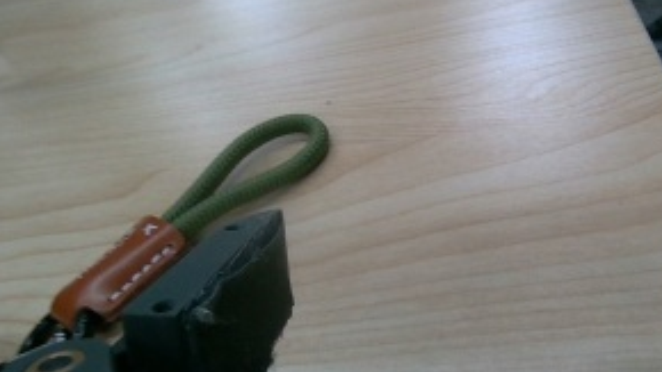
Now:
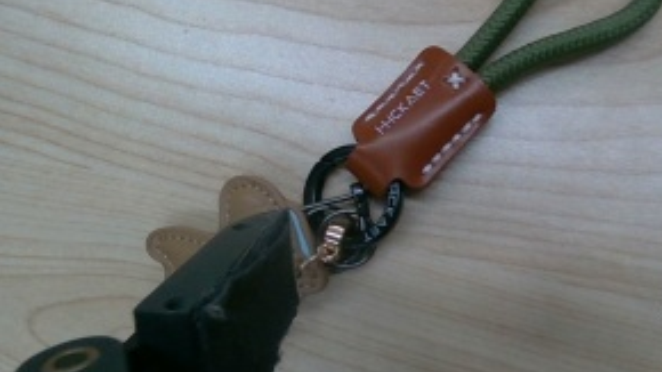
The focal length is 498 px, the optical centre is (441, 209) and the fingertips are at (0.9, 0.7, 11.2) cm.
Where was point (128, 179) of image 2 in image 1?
out of view
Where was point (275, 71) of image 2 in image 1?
[31, 275]
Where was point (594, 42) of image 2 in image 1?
[268, 183]
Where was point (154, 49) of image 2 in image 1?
out of view
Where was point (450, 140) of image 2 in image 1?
[140, 270]
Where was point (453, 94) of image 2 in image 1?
[145, 239]
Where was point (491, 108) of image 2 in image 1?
[180, 242]
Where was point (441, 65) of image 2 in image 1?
[144, 224]
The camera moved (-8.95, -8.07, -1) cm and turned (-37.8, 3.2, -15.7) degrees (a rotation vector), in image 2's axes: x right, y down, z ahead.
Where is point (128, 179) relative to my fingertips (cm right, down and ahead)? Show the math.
Same point in image 1: out of view, so can't triangulate
Depth ≈ 13.7 cm
Right of the camera = (x - centre x) * depth / focal length = (128 - 441) * 13.7 / 498 = -8.6 cm
Down from the camera = (y - centre y) * depth / focal length = (179 - 209) * 13.7 / 498 = -0.8 cm
Offset = (right, down, depth) - fingertips = (-8.6, -0.8, 13.7) - (0.9, 0.7, 11.2) = (-9.5, -1.5, 2.5) cm
Between the fingers? no
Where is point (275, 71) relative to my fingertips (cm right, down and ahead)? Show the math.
Same point in image 1: (31, 275)
Lens distortion: small
Corrected for the turn = (31, 275) rotated by (37.8, -3.2, 15.7) degrees = (-81, -255)
Parallax in x = -81 - 275 = -356 px
Pixels from centre = -81 - 441 = -522 px
Depth = (focal length * move right - pixels from centre * move ahead) / parallax = (498 * (-8.95) - (-522) * (-1)) / (-356) = (-4457.1 - 522) / (-356) = -4979.1 / (-356) = 14.0 cm
Right of the camera = (x - centre x) * depth / focal length = (275 - 441) * 14.0 / 498 = -4.7 cm
Down from the camera = (y - centre y) * depth / focal length = (71 - 209) * 14.0 / 498 = -3.9 cm
Offset = (right, down, depth) - fingertips = (-4.7, -3.9, 14.0) - (0.9, 0.7, 11.2) = (-5.6, -4.6, 2.8) cm
Between the fingers? no
